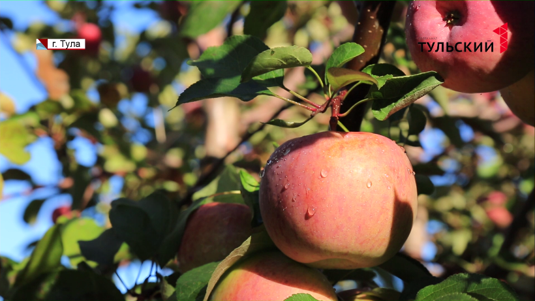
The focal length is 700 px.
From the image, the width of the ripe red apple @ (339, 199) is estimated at 7.5 centimeters.
